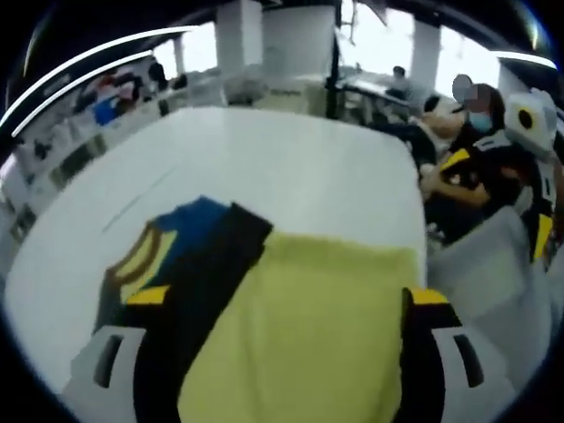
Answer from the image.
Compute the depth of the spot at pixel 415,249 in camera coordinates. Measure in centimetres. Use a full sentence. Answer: From where the picture was taken, the spot at pixel 415,249 is about 25.3 cm away.
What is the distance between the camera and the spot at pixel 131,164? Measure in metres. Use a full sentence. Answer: From the lens, the spot at pixel 131,164 is about 0.475 m away.
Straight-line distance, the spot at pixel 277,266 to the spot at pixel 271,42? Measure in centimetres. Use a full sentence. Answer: As the crow flies, the spot at pixel 277,266 to the spot at pixel 271,42 is 496.3 cm.
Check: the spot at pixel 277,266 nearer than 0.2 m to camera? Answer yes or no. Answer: No
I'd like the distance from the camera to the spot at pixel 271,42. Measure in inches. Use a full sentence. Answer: The distance between the lens and the spot at pixel 271,42 is 125.9 in.
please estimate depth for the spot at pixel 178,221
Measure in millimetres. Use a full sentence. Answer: The spot at pixel 178,221 appears at a camera distance of 299 mm.
